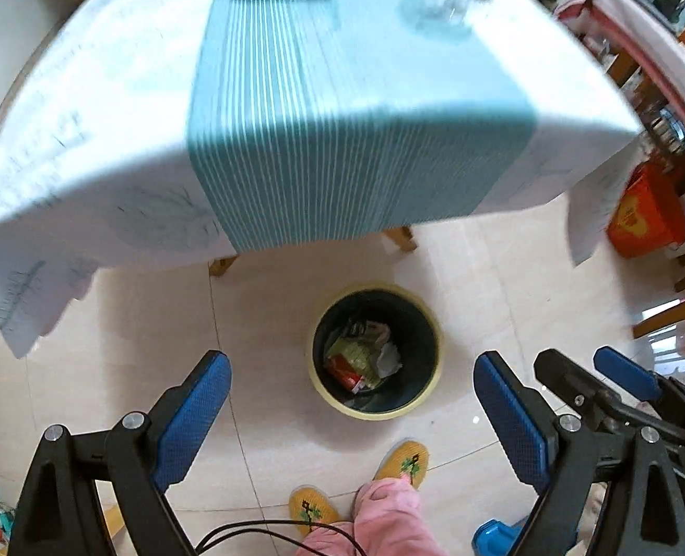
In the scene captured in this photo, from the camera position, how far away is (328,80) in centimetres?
16.3

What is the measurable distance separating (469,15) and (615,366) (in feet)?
1.046

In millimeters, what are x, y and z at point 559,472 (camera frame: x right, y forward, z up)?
(49, 51, -45)

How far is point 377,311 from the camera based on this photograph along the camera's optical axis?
66.9 cm

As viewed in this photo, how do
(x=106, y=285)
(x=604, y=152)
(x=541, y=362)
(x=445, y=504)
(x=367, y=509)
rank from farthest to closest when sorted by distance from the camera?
(x=106, y=285) > (x=445, y=504) > (x=367, y=509) > (x=604, y=152) > (x=541, y=362)

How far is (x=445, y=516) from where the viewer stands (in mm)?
652

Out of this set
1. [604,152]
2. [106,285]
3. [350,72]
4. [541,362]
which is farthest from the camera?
[106,285]

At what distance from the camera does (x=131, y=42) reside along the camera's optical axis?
0.570 ft

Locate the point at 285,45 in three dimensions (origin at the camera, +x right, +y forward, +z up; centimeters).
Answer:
(-3.9, 17.1, 15.5)

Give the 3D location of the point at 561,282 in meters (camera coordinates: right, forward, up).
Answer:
(0.699, 0.856, -0.022)

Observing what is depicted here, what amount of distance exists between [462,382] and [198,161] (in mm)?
789

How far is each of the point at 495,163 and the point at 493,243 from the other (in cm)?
72.9

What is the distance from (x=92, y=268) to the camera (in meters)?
0.248

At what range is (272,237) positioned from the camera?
10.11 inches

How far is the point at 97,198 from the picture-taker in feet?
0.496

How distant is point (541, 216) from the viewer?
0.915 meters

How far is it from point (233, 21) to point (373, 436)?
0.803 meters

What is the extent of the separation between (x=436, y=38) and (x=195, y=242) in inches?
9.76

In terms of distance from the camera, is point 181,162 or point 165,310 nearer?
point 181,162

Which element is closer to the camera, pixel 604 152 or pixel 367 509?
pixel 604 152

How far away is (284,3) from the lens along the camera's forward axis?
191 millimetres

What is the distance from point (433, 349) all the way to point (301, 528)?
0.540 metres

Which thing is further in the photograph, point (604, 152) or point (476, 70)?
point (604, 152)
